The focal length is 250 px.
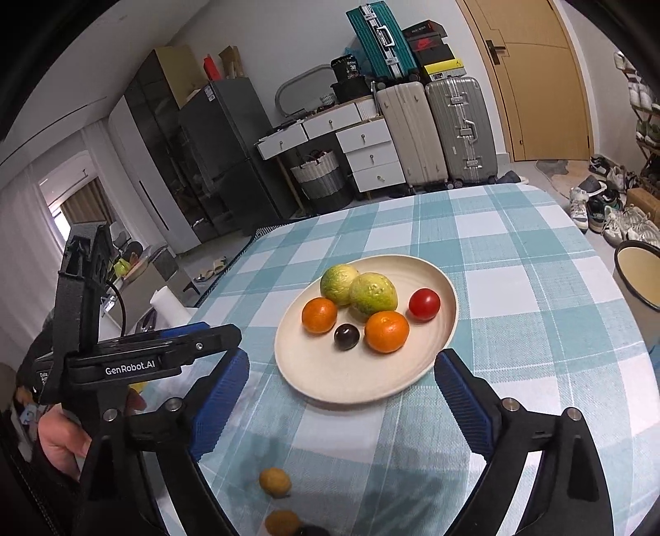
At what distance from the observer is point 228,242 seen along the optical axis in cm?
299.7

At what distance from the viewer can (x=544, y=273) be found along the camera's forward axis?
263mm

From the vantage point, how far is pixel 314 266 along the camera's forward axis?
507mm

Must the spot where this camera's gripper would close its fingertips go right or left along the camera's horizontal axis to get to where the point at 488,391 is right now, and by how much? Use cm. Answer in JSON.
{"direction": "right", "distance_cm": 5.6}

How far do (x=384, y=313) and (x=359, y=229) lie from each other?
33.6 centimetres

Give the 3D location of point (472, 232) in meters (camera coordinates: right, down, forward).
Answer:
(0.226, -0.092, 0.394)

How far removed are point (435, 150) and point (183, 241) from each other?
3.603 meters

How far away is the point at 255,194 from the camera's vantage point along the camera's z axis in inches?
96.49

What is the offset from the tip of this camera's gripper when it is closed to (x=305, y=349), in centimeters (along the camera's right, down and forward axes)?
(-4.9, 4.6, 19.0)

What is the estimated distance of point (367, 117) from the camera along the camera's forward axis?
1576 mm

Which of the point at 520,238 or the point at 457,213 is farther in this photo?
the point at 457,213

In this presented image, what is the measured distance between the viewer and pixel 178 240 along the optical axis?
10.902ft

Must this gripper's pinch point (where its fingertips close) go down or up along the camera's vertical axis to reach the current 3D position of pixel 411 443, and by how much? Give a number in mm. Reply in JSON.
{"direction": "down", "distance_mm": 103}

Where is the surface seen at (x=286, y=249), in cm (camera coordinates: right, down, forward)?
(-14.0, -9.1, 62.6)

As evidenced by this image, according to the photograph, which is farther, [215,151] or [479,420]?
[215,151]

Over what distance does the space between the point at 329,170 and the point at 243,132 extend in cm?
103.7

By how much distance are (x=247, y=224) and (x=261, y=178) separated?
672 mm

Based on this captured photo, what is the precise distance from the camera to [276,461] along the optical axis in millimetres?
214

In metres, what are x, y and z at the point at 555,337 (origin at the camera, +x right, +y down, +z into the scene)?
(0.228, 0.056, 0.197)

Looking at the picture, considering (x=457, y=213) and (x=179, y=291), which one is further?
(x=179, y=291)

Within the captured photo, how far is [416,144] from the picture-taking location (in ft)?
5.095

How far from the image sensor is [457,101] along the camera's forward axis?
48.62 inches

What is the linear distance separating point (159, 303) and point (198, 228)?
3.058 metres

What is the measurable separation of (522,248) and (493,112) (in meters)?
2.534

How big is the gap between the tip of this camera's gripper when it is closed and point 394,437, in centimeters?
13.2

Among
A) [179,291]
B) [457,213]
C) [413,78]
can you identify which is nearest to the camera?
[457,213]

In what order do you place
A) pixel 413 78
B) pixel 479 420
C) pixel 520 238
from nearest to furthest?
pixel 479 420
pixel 520 238
pixel 413 78
